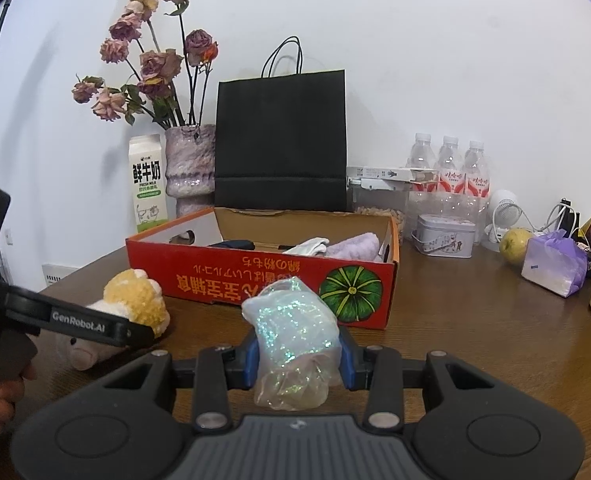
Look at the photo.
(1) Estimate the distance that separates the surface at (136,253) and the glittery plastic bag at pixel (295,336). I need it in centimeters. Digits only.
Solution: 29.4
(2) How far off is the glittery plastic bag at pixel (295,336) from whoever took this picture? I need it in centimeters. Digits only.
Solution: 11.8
(3) quick check: the surface at (355,375) or the surface at (532,127) closer to cam?
Solution: surface at (355,375)
(4) Is the distance from the camera to the surface at (144,314) greater than the distance to the surface at (136,253)?
Solution: Nope
